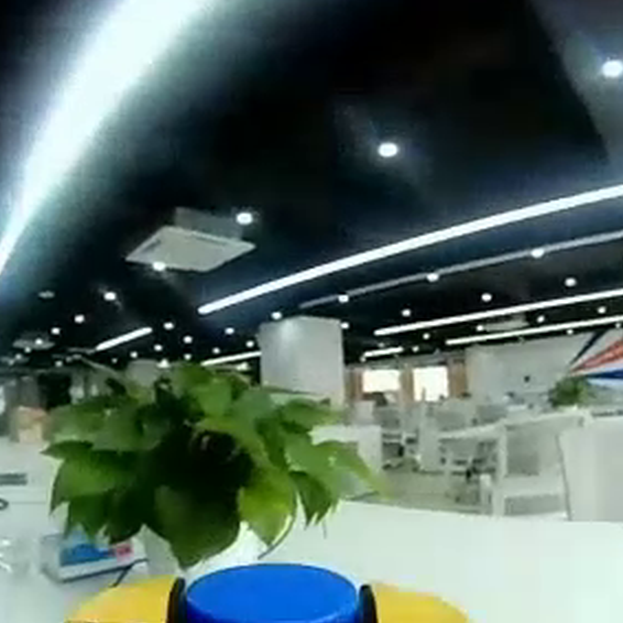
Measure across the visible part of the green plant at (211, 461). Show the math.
Actual size ≈ 19.4 cm
Edges: (204, 369), (219, 551)
Apparent size = √((219 − 204)² + (551 − 369)²) = 183 px
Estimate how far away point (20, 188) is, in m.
2.88
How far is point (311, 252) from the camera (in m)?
4.16
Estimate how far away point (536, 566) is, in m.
0.57
